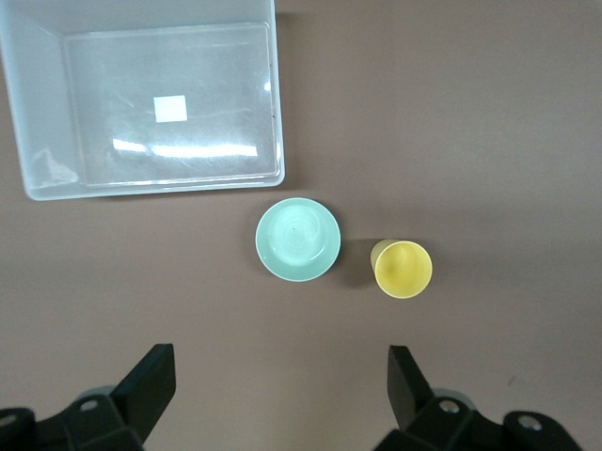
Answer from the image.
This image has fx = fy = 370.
the yellow cup at x=402, y=265 along-axis offset from fingertips (m) ... 0.36
TCP lateral offset to the yellow cup at x=402, y=265 (m) ... right by 0.15
